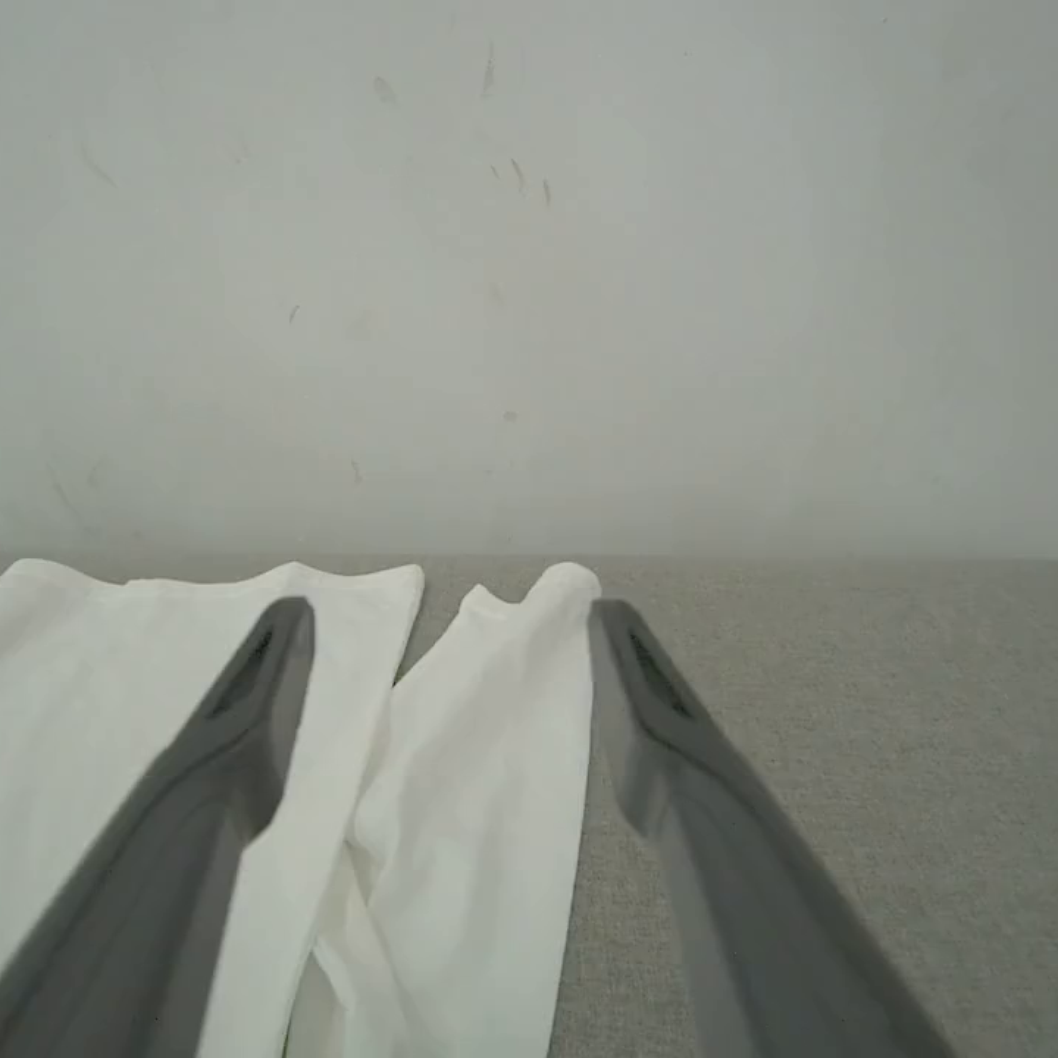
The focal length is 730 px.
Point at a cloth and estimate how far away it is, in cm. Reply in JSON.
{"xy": [437, 957], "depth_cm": 22.3}
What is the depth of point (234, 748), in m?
0.080
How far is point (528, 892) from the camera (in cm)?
23.9
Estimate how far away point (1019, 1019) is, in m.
0.198
